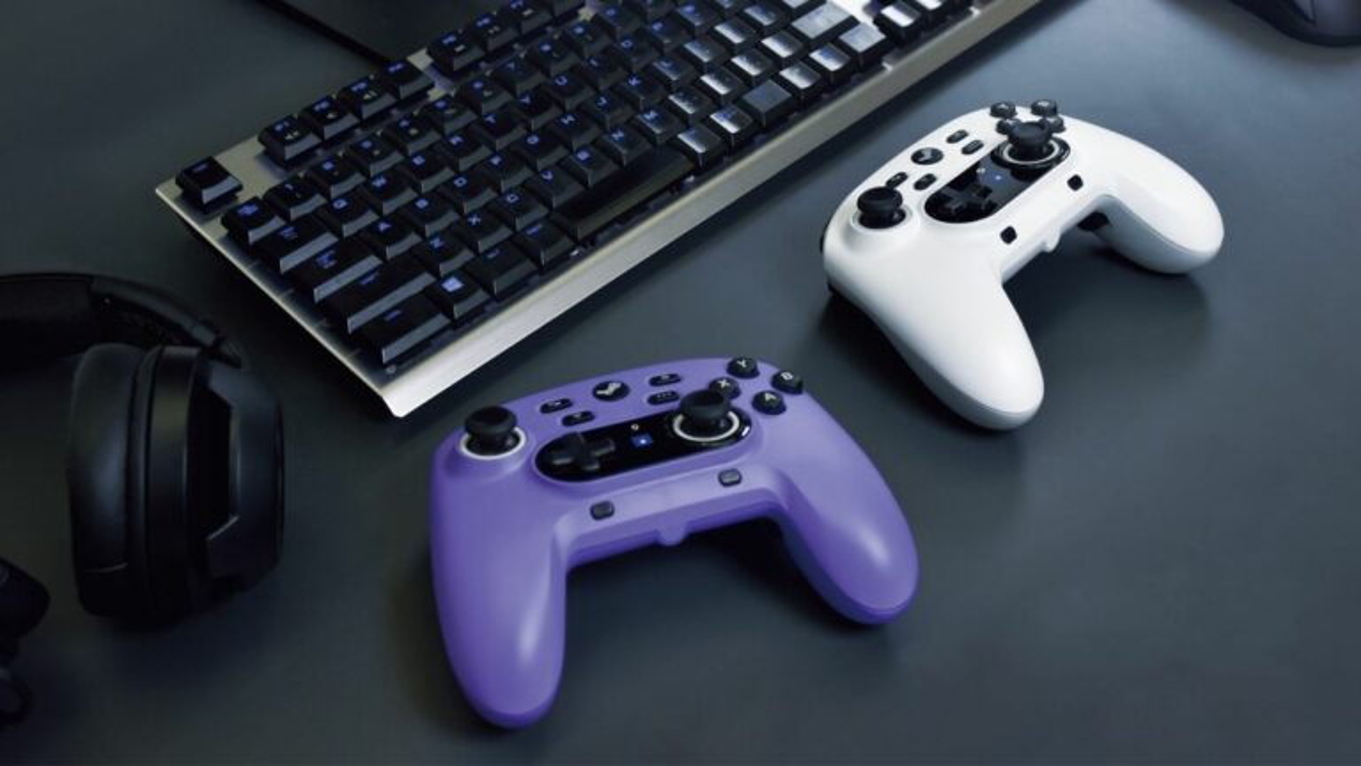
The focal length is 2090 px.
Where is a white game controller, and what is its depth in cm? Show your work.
Location: (993, 233)
Endpoints: (855, 304), (1177, 165)
Apparent size = √((1177 − 855)² + (304 − 165)²) = 351 px
True size ≈ 14.2 cm
Distance = focal length × true size / apparent size = 2090 × 14.2 / 351 = 84.6 cm
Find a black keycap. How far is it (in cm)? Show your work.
Location: (622, 192)
Endpoints: (562, 227), (684, 156)
Apparent size = √((684 − 562)² + (227 − 156)²) = 141 px
True size ≈ 5.9 cm
Distance = focal length × true size / apparent size = 2090 × 5.9 / 141 = 87.5 cm
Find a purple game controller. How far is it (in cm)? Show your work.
Location: (637, 500)
Endpoints: (435, 554), (867, 458)
Apparent size = √((867 − 435)² + (554 − 458)²) = 443 px
True size ≈ 15.9 cm
Distance = focal length × true size / apparent size = 2090 × 15.9 / 443 = 75.0 cm
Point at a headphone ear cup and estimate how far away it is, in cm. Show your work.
Location: (108, 483)
Endpoints: (105, 348), (108, 614)
Apparent size = √((108 − 105)² + (614 − 348)²) = 266 px
True size ≈ 8.9 cm
Distance = focal length × true size / apparent size = 2090 × 8.9 / 266 = 69.9 cm
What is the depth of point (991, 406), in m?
0.797
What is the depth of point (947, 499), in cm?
79.1
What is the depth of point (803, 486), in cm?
75.5
